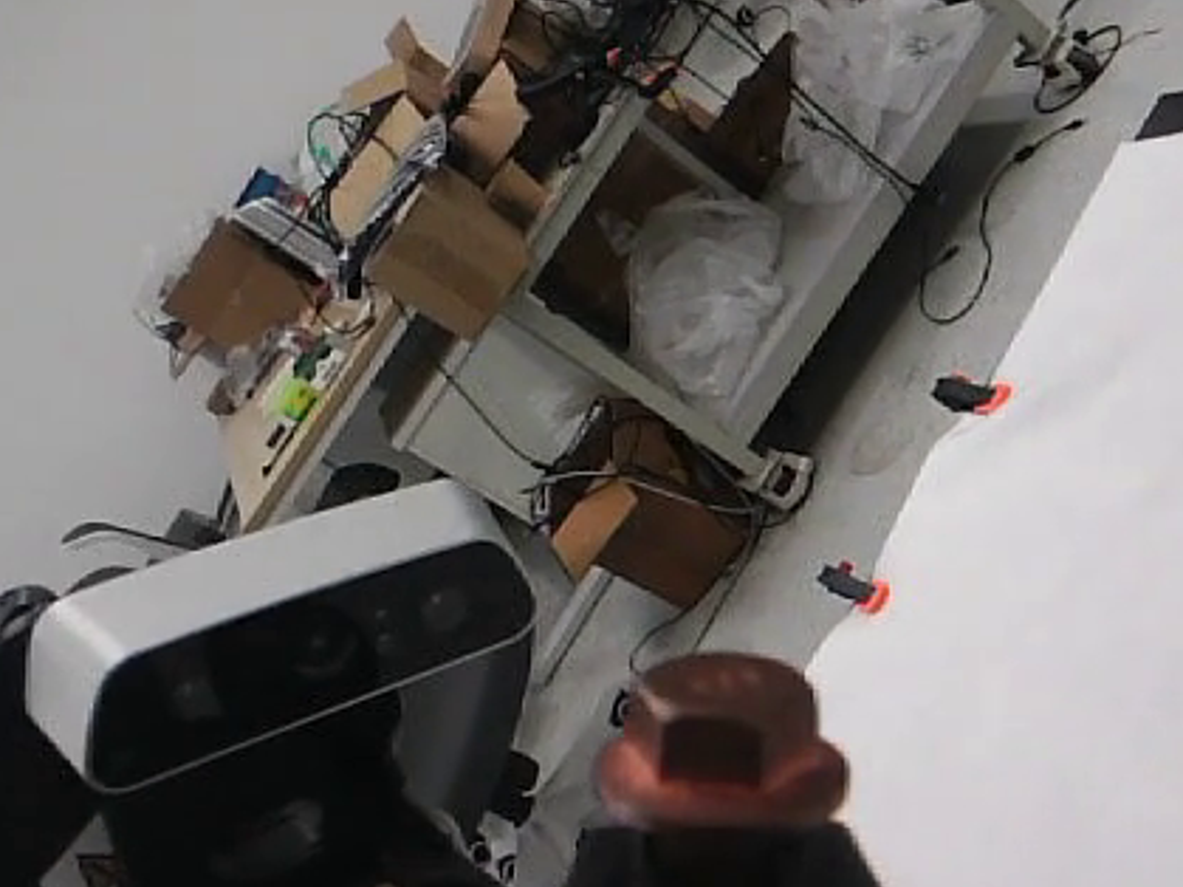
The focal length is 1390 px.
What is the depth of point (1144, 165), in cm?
73.1
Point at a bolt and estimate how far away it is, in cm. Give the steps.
Pixel: (721, 752)
Edge pixels: (721, 825), (725, 655)
Span in pixels = √((725 − 721)² + (825 − 655)²) = 170 px
Actual span ≈ 1.3 cm
Distance = focal length × actual span / span in pixels = 1390 × 1.3 / 170 = 10.6 cm
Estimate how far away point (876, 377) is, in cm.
237.9
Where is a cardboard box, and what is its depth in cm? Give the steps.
Pixel: (235, 289)
Edge pixels: (209, 344), (270, 255)
Span in pixels = √((270 − 209)² + (344 − 255)²) = 108 px
Actual span ≈ 24.6 cm
Distance = focal length × actual span / span in pixels = 1390 × 24.6 / 108 = 316.6 cm
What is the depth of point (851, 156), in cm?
247.5
